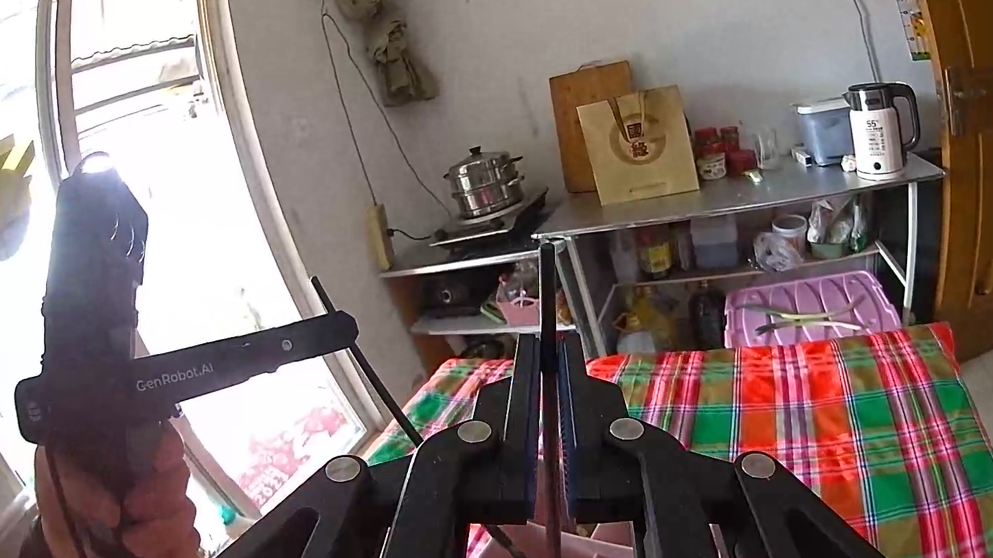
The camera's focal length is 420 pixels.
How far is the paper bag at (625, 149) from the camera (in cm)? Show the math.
Real size ≈ 31.0 cm
Edges: (589, 158), (689, 135)
Apparent size = sqrt((689 - 589)^2 + (158 - 135)^2) = 103 px
Distance = focal length * real size / apparent size = 420 * 31.0 / 103 = 126.4 cm
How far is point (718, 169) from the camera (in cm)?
125.5
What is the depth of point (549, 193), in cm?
163.4
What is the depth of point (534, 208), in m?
1.45
